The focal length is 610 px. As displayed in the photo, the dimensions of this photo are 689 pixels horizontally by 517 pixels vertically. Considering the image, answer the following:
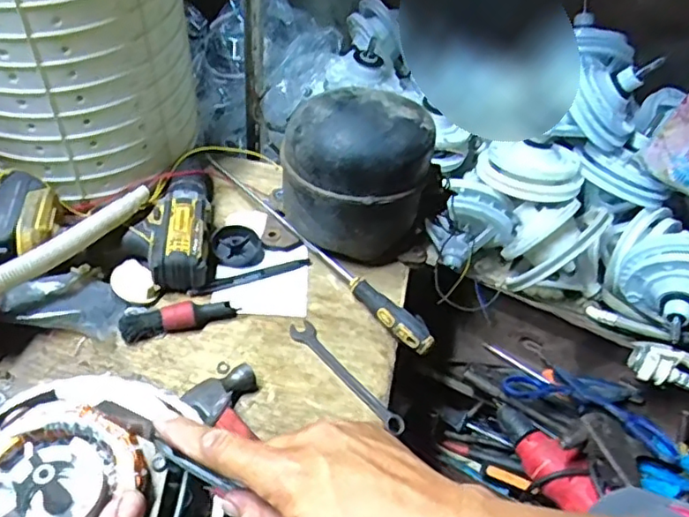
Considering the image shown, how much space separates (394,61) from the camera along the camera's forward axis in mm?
1031

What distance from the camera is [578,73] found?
83.0 centimetres

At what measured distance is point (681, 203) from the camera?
2.945ft

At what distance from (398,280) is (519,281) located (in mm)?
239

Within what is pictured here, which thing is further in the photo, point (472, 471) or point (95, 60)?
point (472, 471)

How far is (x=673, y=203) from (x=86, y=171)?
802 millimetres

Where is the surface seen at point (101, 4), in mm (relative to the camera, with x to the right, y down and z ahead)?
(-227, -236, 560)

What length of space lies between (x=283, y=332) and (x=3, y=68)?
0.37m

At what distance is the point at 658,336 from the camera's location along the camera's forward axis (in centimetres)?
79.3

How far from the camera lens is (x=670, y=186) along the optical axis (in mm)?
808

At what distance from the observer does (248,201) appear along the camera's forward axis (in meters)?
0.76

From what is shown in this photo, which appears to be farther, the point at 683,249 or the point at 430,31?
the point at 430,31

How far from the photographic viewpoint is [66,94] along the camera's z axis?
0.60 metres

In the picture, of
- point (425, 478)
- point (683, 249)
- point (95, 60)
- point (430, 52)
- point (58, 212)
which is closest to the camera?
point (425, 478)

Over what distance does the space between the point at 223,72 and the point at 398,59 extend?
0.29 meters

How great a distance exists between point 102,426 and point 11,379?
0.27m

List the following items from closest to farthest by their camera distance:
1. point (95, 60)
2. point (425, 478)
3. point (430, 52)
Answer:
point (425, 478) < point (95, 60) < point (430, 52)

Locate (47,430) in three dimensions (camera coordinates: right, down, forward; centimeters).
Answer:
(-17.3, 10.0, 34.8)

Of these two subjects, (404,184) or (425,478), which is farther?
(404,184)

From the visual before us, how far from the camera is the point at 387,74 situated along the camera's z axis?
1.01 metres

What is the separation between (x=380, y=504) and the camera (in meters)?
0.29

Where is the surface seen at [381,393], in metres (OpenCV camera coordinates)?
(0.036, 0.132, 0.593)

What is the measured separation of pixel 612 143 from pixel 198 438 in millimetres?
740
